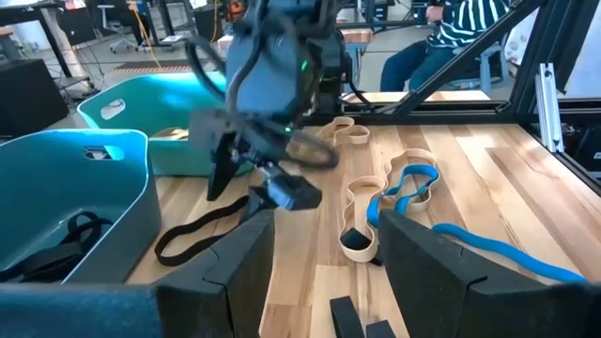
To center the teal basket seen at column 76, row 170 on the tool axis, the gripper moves 312 mm left and 80 mm down.
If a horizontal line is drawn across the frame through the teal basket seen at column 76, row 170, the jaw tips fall below it.
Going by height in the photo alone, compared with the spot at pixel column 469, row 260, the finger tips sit higher.
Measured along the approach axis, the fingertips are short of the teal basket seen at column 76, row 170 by 279 mm.
